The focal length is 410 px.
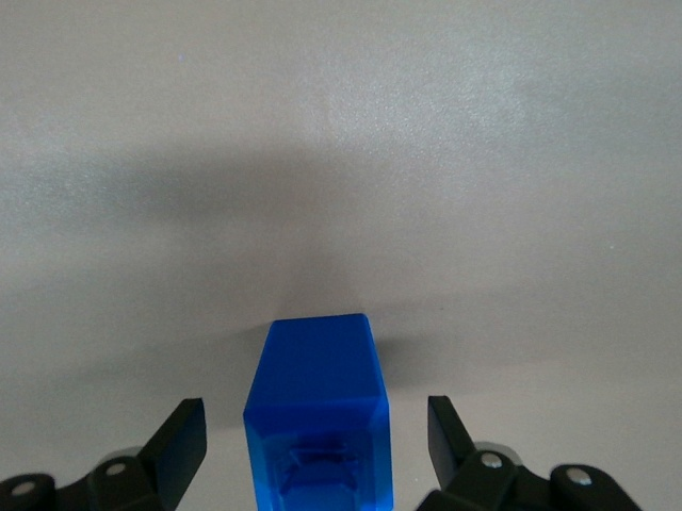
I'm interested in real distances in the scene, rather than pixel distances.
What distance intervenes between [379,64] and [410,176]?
48mm

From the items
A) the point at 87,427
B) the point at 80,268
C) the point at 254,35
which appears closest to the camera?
the point at 254,35

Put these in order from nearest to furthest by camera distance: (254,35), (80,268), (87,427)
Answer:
(254,35) → (80,268) → (87,427)

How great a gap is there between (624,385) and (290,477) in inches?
7.30

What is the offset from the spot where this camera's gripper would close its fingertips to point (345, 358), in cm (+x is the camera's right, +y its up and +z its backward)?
(1.0, 1.3, -0.6)

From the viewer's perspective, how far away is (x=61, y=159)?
174 mm

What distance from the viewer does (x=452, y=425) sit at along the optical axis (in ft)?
0.38

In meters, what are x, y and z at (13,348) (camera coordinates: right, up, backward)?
(-0.159, -0.044, -0.194)

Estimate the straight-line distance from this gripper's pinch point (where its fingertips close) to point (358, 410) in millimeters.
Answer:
29

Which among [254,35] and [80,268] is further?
[80,268]

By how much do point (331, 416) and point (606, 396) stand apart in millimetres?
166

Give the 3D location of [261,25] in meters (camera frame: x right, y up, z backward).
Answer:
(-0.034, 0.093, -0.164)

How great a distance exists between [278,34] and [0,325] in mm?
184

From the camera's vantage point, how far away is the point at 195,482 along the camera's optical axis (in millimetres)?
216

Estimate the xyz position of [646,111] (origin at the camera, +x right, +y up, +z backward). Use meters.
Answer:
(0.132, 0.064, -0.178)

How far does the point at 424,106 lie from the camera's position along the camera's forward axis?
17.4 centimetres

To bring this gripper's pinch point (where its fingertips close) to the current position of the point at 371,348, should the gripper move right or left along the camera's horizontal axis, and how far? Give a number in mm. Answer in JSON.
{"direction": "right", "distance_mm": 20}

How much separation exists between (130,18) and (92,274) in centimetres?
11.0

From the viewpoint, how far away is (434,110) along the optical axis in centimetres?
17.5

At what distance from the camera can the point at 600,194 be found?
0.19 meters

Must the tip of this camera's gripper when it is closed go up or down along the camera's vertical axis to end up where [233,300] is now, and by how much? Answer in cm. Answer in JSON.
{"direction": "up", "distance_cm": 3.2}

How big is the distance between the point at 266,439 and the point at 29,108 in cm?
16.4

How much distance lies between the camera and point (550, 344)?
0.20 meters

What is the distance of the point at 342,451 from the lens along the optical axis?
0.13m

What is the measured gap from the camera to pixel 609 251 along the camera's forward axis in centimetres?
19.3

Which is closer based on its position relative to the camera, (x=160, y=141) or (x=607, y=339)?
(x=160, y=141)
